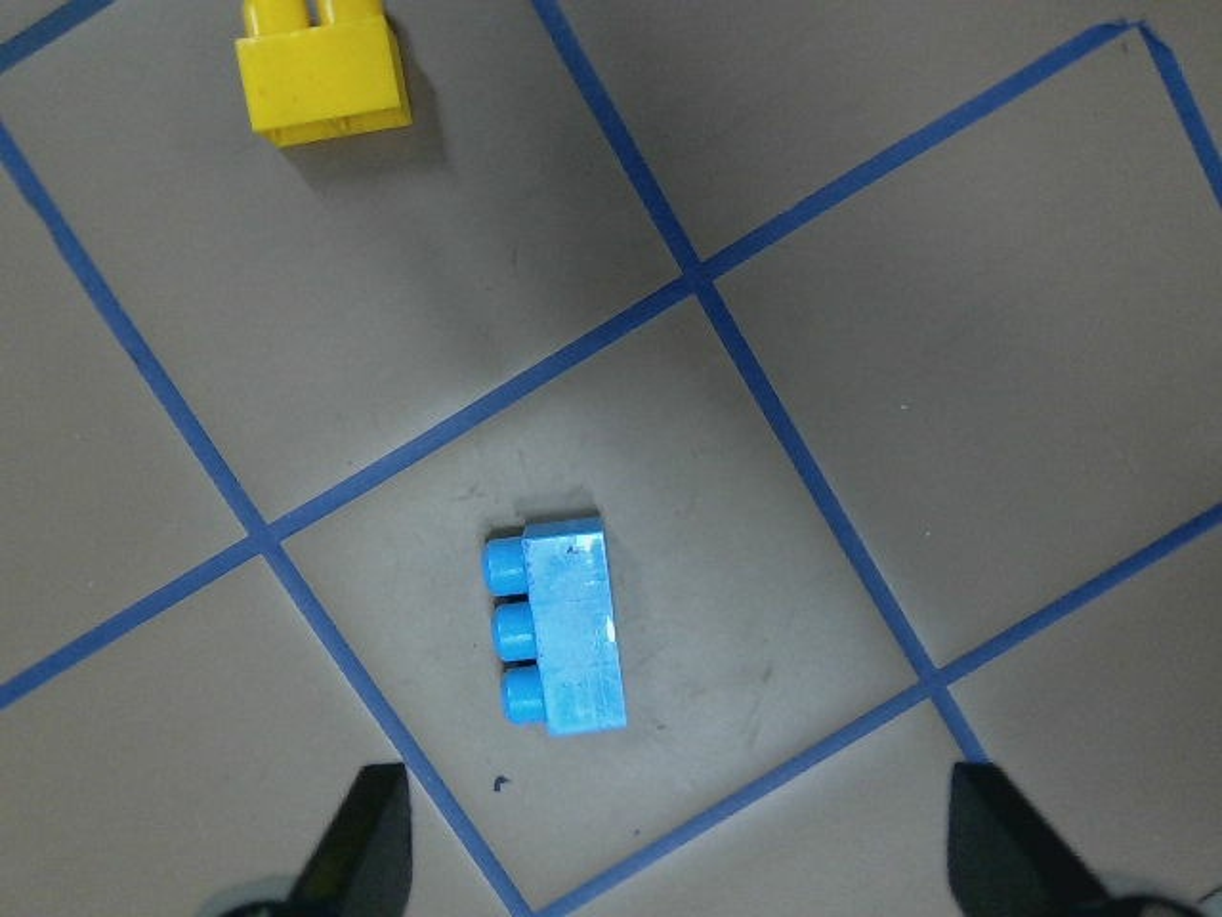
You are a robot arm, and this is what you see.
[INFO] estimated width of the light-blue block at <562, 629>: 0.055 m.
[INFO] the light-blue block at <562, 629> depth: 0.390 m.
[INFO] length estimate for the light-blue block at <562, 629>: 0.096 m.
